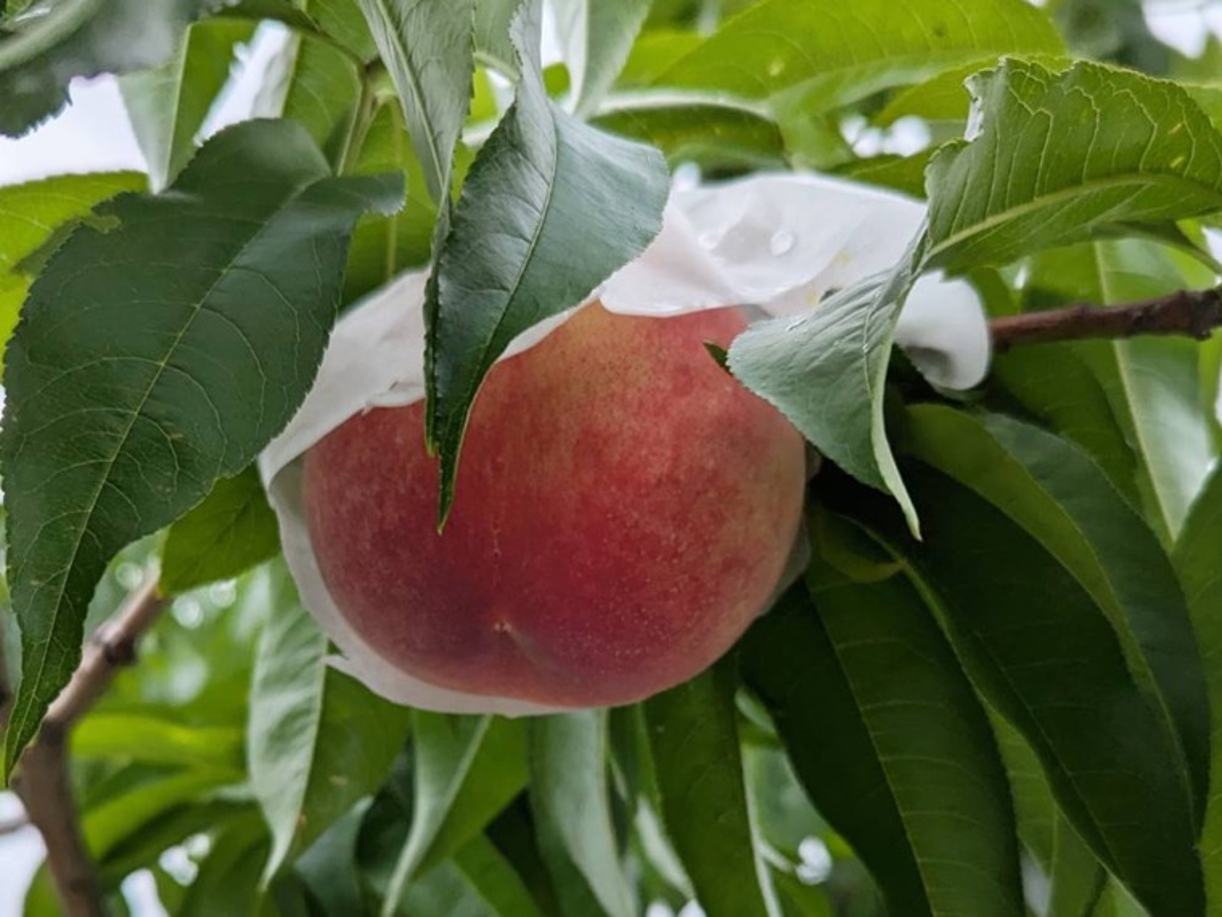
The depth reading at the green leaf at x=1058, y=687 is 15 inches.
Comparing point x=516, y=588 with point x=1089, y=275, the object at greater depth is point x=1089, y=275.
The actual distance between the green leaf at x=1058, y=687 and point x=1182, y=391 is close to 4 inches.
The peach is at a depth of 15 inches.
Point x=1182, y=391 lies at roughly 19 inches from the camera.
